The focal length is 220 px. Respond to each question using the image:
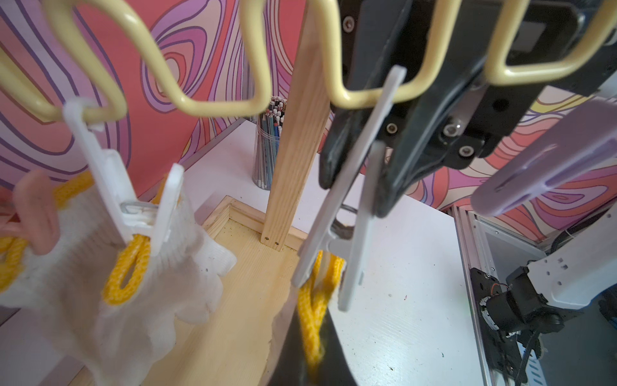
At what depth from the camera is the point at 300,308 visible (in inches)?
3.15

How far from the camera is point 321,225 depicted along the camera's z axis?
7.6 centimetres

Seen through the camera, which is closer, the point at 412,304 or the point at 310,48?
the point at 310,48

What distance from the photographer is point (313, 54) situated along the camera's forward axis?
0.632ft

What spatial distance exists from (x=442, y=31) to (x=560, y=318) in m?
0.539

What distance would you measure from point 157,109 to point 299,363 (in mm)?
496

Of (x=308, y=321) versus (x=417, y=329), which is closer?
(x=308, y=321)

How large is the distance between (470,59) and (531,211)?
2.625 ft

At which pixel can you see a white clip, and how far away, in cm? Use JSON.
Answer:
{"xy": [133, 200], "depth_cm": 10.6}

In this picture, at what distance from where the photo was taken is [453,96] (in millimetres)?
75

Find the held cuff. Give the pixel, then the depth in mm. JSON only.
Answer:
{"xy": [314, 300], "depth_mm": 82}

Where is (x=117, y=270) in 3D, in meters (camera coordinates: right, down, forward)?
(-0.093, 0.036, 0.103)

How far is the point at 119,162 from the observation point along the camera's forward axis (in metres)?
0.096

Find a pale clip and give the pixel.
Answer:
(347, 207)

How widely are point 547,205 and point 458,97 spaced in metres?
0.796

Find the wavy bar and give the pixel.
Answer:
[214,103]

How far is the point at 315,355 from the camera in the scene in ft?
0.210

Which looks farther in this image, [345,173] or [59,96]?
[59,96]

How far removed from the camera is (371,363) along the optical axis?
35.4cm

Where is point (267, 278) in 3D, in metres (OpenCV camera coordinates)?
(-0.077, 0.152, 0.393)

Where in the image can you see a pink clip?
[36, 214]

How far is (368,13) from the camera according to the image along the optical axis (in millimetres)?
88
